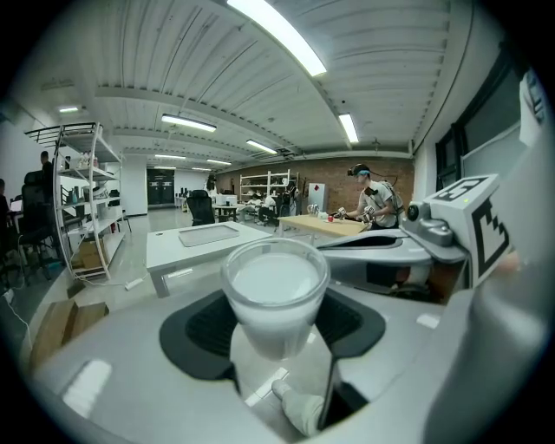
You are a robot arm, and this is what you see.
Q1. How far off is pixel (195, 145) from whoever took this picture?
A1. 365 centimetres

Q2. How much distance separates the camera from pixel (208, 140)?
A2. 335 centimetres

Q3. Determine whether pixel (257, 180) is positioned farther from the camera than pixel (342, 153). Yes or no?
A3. yes

